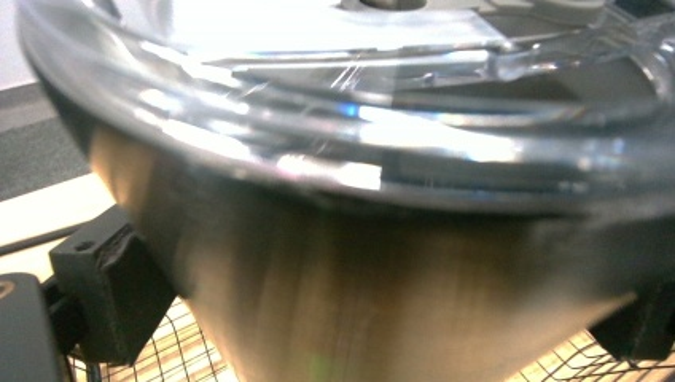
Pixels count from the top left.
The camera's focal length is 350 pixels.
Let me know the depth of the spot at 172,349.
8.1 in
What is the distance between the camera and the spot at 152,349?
8.1 in
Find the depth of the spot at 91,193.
11.2 in
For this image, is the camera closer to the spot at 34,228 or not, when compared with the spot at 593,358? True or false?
false
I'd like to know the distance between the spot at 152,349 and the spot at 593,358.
10.3 in
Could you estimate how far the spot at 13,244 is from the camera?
9.9 in
